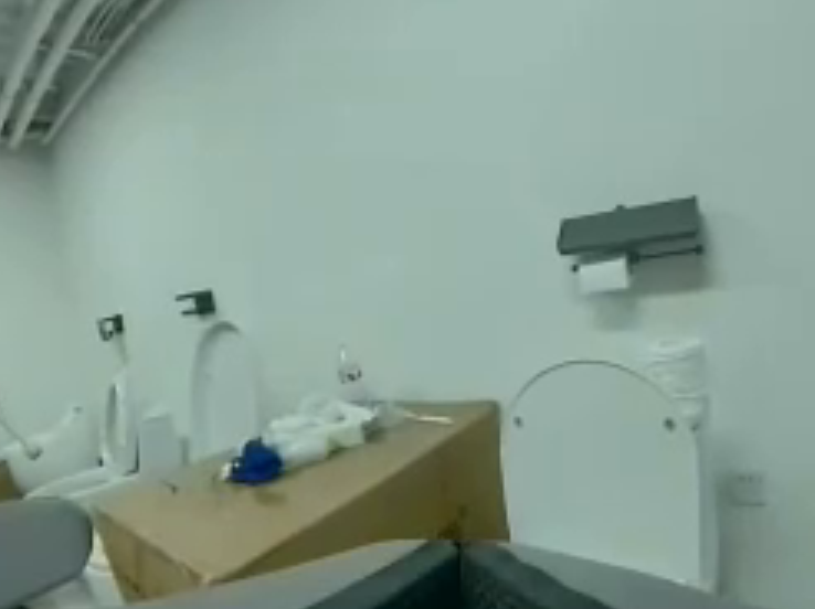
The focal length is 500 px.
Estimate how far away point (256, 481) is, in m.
0.998
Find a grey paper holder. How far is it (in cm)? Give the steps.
Pixel: (651, 230)
Opposite edges: (557, 243), (701, 224)
Size in pixels = sqrt((701 - 557)**2 + (243 - 224)**2) = 145 px
True size ~ 28.9 cm
Distance = focal length * true size / size in pixels = 500 * 28.9 / 145 = 99.7 cm
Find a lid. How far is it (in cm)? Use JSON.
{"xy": [601, 458], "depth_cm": 81.7}
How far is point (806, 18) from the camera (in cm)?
77.0
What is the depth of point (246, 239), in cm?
178.5
